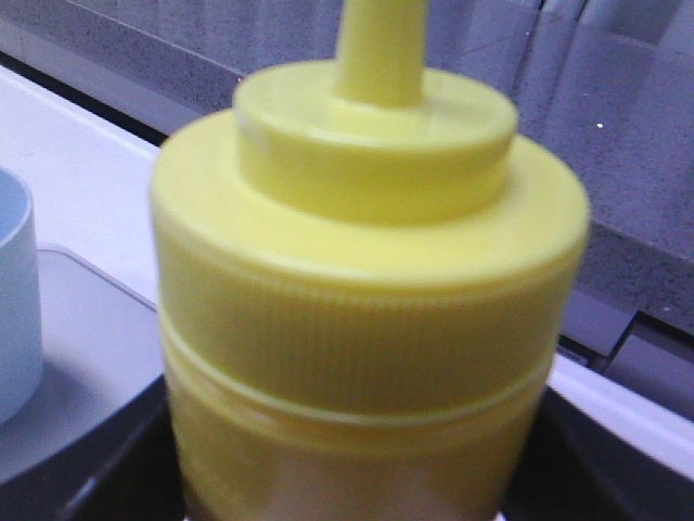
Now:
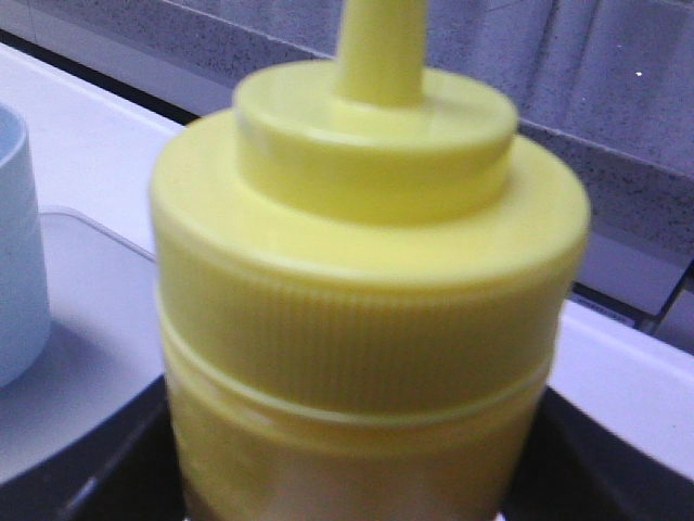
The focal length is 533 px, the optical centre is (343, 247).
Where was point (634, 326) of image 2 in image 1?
[587, 365]
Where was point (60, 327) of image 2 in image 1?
[50, 366]
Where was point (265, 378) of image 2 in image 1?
moved
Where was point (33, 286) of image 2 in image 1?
[29, 334]
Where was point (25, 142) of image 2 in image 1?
[31, 213]
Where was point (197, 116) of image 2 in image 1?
hidden
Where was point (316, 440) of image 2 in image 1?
moved
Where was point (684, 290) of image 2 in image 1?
[632, 335]
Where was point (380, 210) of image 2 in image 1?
moved
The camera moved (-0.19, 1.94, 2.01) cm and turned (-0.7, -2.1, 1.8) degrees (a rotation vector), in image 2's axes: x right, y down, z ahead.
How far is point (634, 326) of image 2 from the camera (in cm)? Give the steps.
Same point in image 1: (587, 365)
Lens distortion: small
Without the rotation = (587, 365) rotated by (0.7, 2.1, -1.8) degrees = (614, 352)
Disparity in y = 352 - 326 = 26 px
Pixels from centre = 352 - 247 = 105 px
Depth = (focal length * move down - pixels from centre * move ahead) / disparity = (533 * 1.94 - 105 * 2.01) / 26 = (1034.02 - 211.05) / 26 = 822.97 / 26 = 31.7 cm
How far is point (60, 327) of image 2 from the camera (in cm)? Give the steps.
Same point in image 1: (50, 366)
Lens distortion: small
Without the rotation = (50, 366) rotated by (0.7, 2.1, -1.8) degrees = (79, 366)
Disparity in y = 366 - 327 = 39 px
Pixels from centre = 366 - 247 = 119 px
Depth = (focal length * move down - pixels from centre * move ahead) / disparity = (533 * 1.94 - 119 * 2.01) / 39 = (1034.02 - 239.19) / 39 = 794.83 / 39 = 20.4 cm
